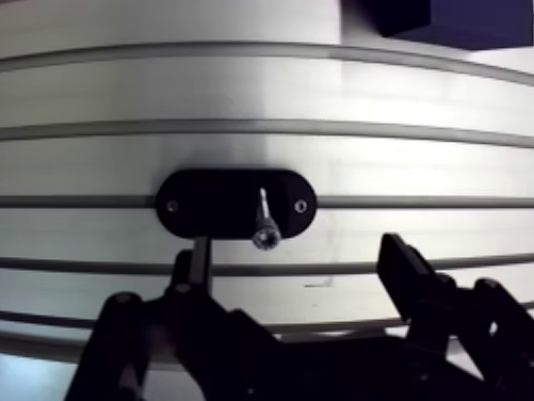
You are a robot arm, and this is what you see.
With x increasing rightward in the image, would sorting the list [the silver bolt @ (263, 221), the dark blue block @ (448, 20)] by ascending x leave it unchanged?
yes
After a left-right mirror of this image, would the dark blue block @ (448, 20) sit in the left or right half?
left
